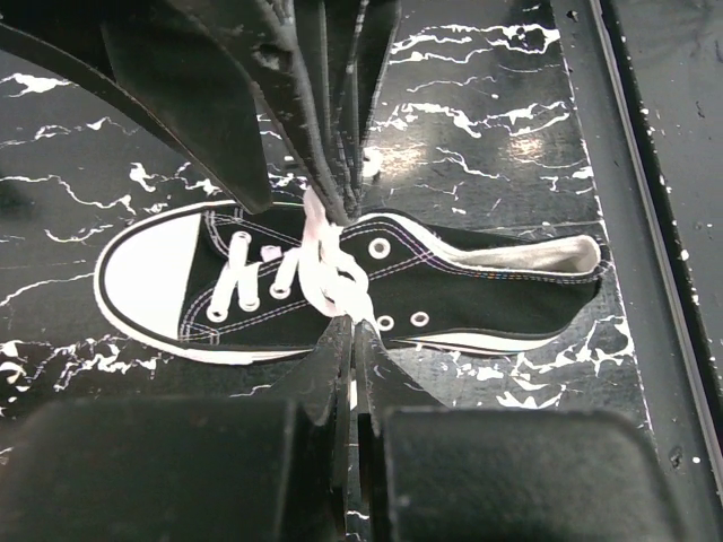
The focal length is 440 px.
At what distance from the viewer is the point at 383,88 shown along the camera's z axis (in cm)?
29.3

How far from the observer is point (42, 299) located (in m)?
0.257

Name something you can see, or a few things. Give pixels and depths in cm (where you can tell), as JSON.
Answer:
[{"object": "lace", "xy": [325, 265]}, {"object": "sneaker", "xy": [486, 288], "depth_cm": 21.1}]

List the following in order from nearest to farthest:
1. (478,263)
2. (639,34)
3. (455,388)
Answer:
(478,263) → (455,388) → (639,34)

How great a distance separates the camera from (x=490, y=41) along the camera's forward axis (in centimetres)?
30.3

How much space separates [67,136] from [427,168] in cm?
23.3

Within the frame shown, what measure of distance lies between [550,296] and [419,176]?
115 mm

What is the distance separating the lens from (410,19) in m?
0.306

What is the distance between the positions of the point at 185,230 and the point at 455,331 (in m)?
0.149

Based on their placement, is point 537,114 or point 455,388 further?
point 537,114

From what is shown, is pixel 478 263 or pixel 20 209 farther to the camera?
pixel 20 209

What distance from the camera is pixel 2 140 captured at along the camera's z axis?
0.280 metres

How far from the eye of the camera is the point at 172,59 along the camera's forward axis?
0.429ft

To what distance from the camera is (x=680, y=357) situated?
10.42 inches

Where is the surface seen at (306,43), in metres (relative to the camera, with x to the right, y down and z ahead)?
(-0.014, -0.059, 0.112)

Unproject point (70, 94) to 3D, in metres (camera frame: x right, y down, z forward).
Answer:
(-0.193, -0.120, 0.288)

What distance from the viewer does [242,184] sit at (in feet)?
0.583

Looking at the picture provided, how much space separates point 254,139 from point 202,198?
0.377 feet
